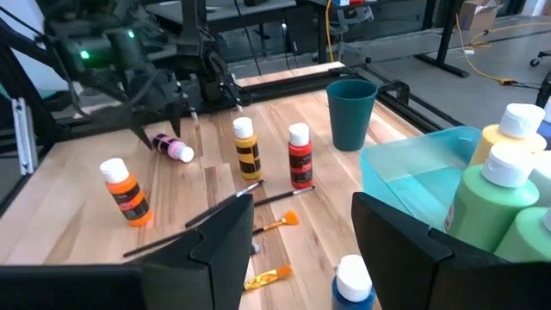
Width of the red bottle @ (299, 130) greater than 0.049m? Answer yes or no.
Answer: no
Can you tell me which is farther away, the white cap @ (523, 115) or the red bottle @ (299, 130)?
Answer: the red bottle
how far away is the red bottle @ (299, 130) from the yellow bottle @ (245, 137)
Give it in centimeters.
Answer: 8.4cm
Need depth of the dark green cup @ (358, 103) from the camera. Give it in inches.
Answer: 16.9in
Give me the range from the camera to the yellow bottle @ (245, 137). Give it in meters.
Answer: 0.412m
